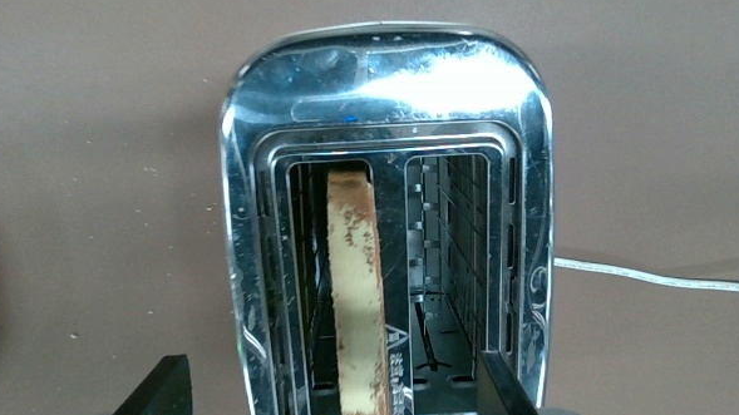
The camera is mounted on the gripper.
Depth aside, aligning with the toaster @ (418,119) needs a move of 3 cm to the right and 8 cm up.
